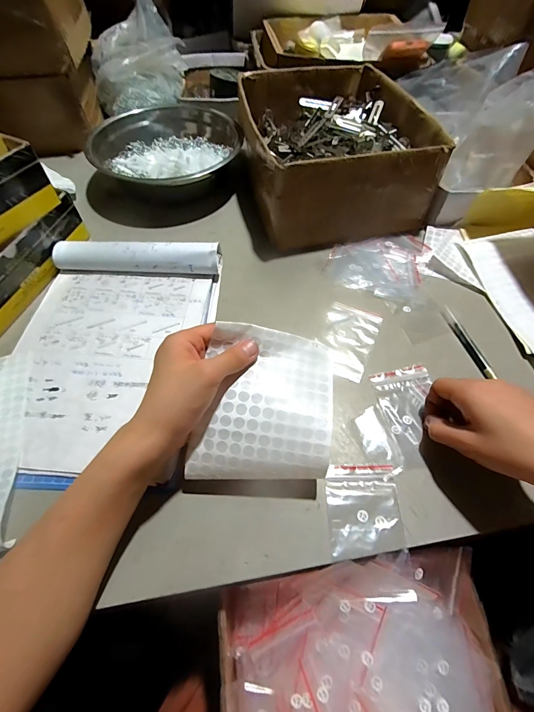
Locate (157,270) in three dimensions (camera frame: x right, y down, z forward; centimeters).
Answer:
(-14.5, -11.5, 45.0)

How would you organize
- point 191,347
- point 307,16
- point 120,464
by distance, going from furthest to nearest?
1. point 307,16
2. point 191,347
3. point 120,464

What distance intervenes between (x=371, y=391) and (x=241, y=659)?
11.54 inches

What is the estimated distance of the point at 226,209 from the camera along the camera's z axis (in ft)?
1.864

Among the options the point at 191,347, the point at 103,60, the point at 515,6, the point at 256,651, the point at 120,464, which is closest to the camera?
the point at 120,464

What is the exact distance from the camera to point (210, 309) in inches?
17.39

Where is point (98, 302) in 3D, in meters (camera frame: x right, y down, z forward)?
(-0.217, -0.070, 0.439)

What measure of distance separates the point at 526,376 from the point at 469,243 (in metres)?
0.210

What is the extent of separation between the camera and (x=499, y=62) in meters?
0.467

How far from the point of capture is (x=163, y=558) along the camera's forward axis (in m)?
0.292

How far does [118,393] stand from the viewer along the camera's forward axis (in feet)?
1.222

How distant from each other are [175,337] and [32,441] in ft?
0.621

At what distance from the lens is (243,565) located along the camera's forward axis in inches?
11.57

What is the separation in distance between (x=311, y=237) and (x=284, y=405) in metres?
0.304

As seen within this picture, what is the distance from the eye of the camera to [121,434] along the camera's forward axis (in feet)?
0.901

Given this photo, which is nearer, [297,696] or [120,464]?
[120,464]

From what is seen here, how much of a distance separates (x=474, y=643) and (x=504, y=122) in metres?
0.611

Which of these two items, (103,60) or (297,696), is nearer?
(297,696)

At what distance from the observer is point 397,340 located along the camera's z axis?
42.1cm

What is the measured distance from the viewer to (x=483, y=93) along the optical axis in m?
0.468

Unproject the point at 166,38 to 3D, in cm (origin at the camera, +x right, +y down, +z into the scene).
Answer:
(-19.5, -62.3, 65.6)

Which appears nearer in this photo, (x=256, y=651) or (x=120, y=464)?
(x=120, y=464)
